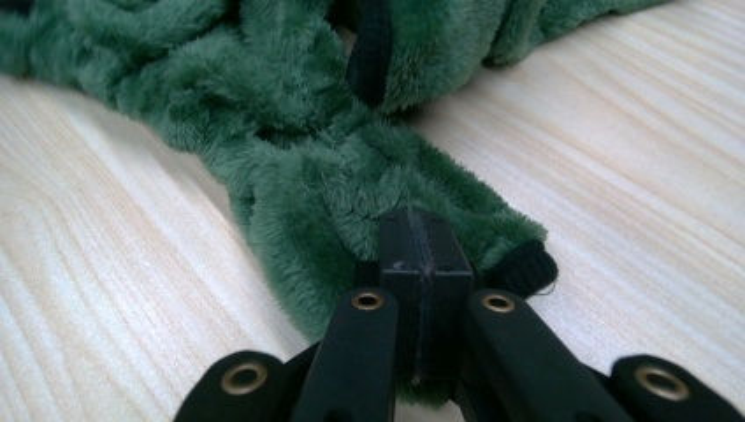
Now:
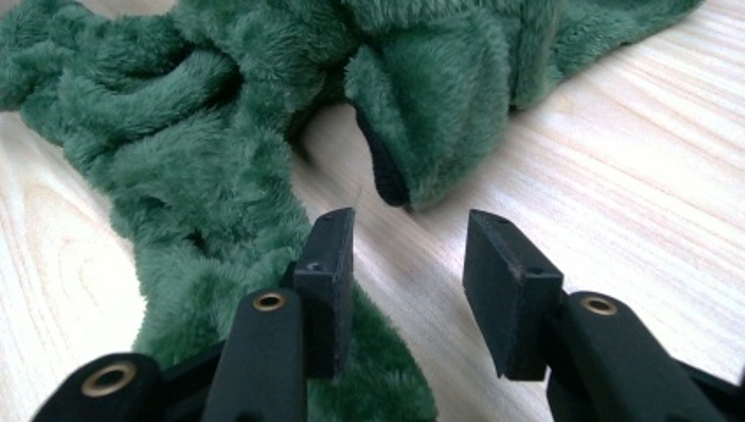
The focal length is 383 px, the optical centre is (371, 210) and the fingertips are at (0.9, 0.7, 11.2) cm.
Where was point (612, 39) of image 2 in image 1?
[601, 4]
